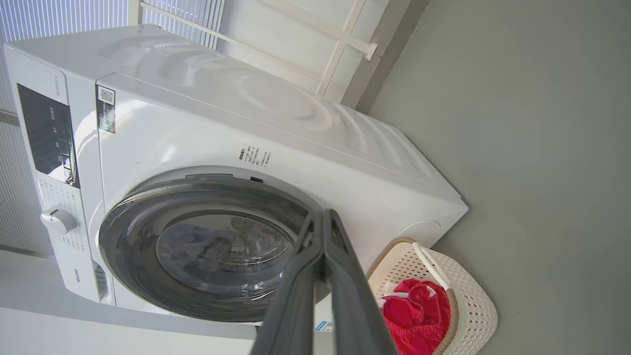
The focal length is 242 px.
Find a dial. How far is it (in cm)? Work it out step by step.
Location: (59, 220)
Edges: (49, 208), (67, 232)
Span in pixels = sqrt((67 - 49)^2 + (232 - 208)^2) = 30 px
True span ≈ 5.2 cm
Depth = focal length * true span / span in pixels = 242 * 5.2 / 30 = 41.9 cm
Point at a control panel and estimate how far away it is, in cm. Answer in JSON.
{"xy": [47, 133], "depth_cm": 33.8}
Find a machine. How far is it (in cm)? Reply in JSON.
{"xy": [246, 123], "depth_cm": 38.6}
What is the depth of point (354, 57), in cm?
104.8
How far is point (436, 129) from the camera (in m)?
0.638
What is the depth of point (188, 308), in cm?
58.3
